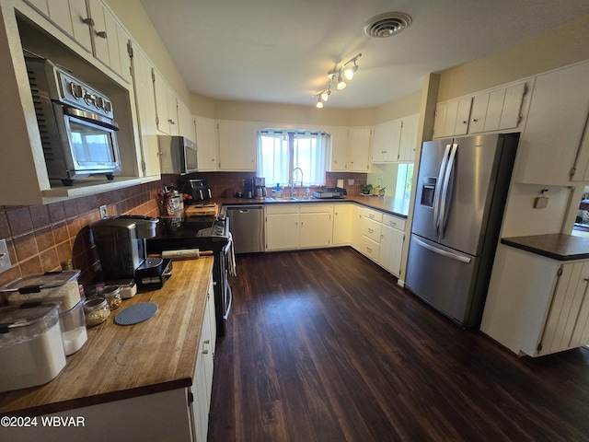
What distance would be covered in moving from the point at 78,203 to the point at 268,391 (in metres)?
1.58

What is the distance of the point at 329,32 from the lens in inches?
72.7

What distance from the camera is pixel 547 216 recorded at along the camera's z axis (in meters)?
2.09

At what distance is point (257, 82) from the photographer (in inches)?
118

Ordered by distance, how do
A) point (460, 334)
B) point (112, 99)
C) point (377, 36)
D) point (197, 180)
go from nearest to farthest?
point (112, 99) < point (377, 36) < point (460, 334) < point (197, 180)

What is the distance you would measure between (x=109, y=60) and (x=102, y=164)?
0.50m

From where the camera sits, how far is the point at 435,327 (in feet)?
7.43

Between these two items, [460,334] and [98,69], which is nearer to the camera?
[98,69]

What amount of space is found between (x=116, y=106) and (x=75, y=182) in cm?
60

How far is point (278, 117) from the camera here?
4035 millimetres

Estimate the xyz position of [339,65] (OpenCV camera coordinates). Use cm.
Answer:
(46, -159, 245)

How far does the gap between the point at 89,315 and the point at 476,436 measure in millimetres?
2087

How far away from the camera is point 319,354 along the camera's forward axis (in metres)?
1.91

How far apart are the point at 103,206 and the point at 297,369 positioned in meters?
1.70

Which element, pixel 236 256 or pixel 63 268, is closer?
pixel 63 268

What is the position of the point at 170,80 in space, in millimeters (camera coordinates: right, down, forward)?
(-1191, -1350, 2293)

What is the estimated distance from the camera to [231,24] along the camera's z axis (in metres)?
1.78

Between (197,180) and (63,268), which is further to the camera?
(197,180)

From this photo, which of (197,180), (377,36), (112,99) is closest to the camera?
(112,99)

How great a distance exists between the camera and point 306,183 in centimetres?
454

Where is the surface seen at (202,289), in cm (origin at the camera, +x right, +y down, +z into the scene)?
(-51, 37, 130)

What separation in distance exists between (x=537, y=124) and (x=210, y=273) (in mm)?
2654

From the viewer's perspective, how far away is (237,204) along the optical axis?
3676 millimetres
